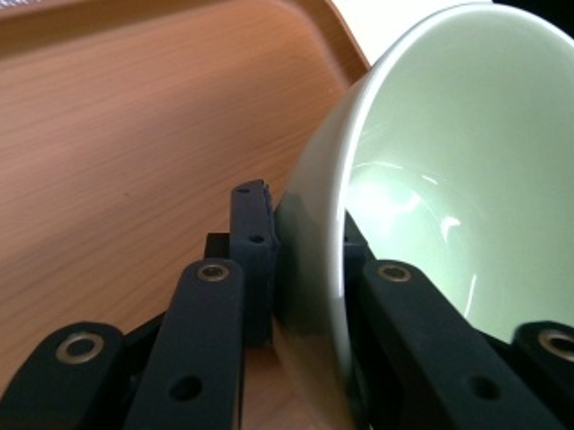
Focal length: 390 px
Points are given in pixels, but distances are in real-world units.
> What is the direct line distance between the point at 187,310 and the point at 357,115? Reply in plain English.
Roughly 1.9 in in a straight line.
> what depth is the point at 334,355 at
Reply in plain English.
Looks like 2.8 in.
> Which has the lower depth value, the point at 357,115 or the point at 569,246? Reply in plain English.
The point at 357,115 is nearer the lens.
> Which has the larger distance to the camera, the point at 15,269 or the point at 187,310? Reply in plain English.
That's the point at 15,269.
